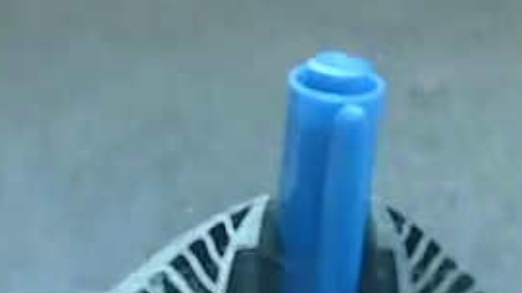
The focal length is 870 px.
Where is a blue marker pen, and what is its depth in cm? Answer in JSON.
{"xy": [336, 95], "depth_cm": 11.3}
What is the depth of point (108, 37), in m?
0.451
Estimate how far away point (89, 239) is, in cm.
36.7
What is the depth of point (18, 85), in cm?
44.0
